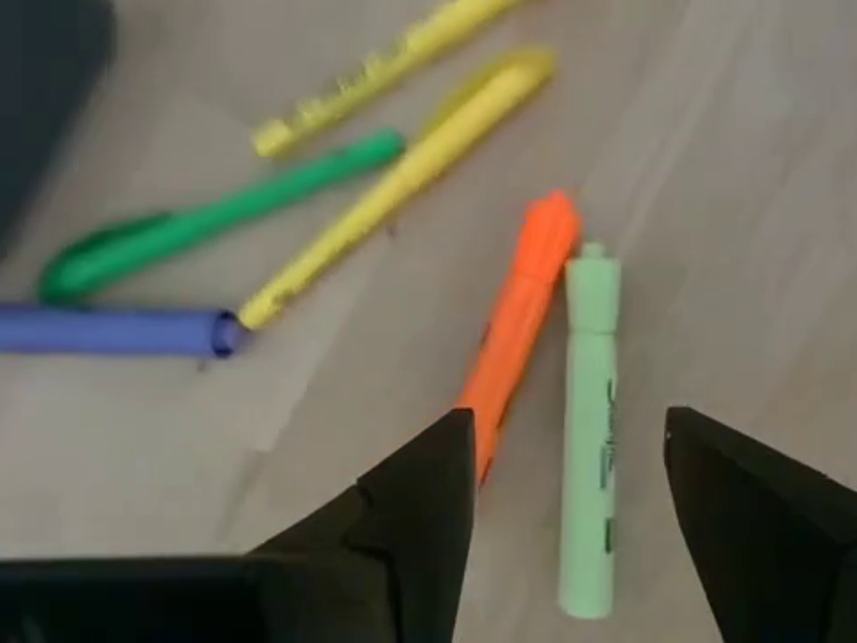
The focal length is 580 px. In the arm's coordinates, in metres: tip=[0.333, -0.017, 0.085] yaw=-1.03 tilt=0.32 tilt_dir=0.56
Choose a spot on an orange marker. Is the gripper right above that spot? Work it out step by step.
Orange marker: pixel (520, 329)
Going straight down, the gripper lands at: (543, 373)
Offset right in the picture ≈ -0.009 m
Offset up in the picture ≈ 0.017 m
Picture right, in the arm's axes = (cos(yaw), sin(yaw)) = (cos(-1.03), sin(-1.03)) = (0.515, -0.857)
Picture up, in the arm's axes = (-sin(yaw), cos(yaw)) = (0.857, 0.515)
Move = offset right × picture right + offset up × picture up = -0.009 × (0.515, -0.857) + 0.017 × (0.857, 0.515) = (0.010, 0.016) m
New position = tip + move = (0.333, -0.017) + (0.010, 0.016) = (0.343, -0.001) m
Length of the move = √(0.010² + 0.016²) = 0.019 m
Lined up (within 0.02 m)? 0.019 < 0.02, so yes
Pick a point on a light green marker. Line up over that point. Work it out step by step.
Light green marker: pixel (588, 429)
Going straight down, the gripper lands at: (543, 373)
Offset right in the picture ≈ 0.014 m
Offset up in the picture ≈ -0.017 m
Picture right, in the arm's axes = (cos(yaw), sin(yaw)) = (cos(-1.03), sin(-1.03)) = (0.515, -0.857)
Picture up, in the arm's axes = (-sin(yaw), cos(yaw)) = (0.857, 0.515)
Move = offset right × picture right + offset up × picture up = 0.014 × (0.515, -0.857) + (-0.017) × (0.857, 0.515) = (-0.007, -0.021) m
New position = tip + move = (0.333, -0.017) + (-0.007, -0.021) = (0.326, -0.038) m
Length of the move = √((-0.007)² + (-0.021)²) = 0.022 m
Already lined up (within 0.02 m)? 0.022 ≥ 0.02, so no
